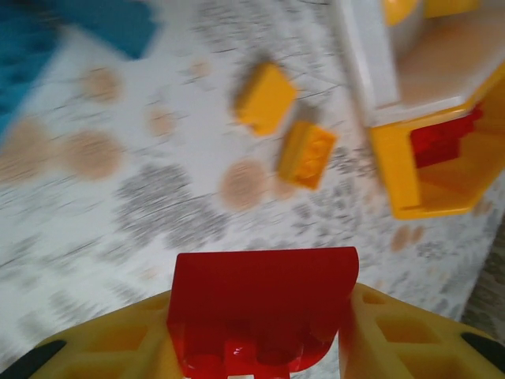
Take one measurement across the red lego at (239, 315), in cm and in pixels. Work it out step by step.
Actual size ≈ 4.3 cm
Endpoints: (167, 318), (341, 312)
Size in pixels = √((341 − 167)² + (318 − 312)²) = 174 px
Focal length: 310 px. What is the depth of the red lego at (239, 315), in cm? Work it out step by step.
Distance = focal length × actual size ÷ size in pixels = 310 × 4.3 ÷ 174 = 7.7 cm
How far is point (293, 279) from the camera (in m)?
0.08
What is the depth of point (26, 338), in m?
0.18
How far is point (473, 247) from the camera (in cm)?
55.2
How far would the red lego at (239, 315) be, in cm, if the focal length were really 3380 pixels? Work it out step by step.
Distance = focal length × actual size ÷ size in pixels = 3380 × 4.3 ÷ 174 = 83.5 cm
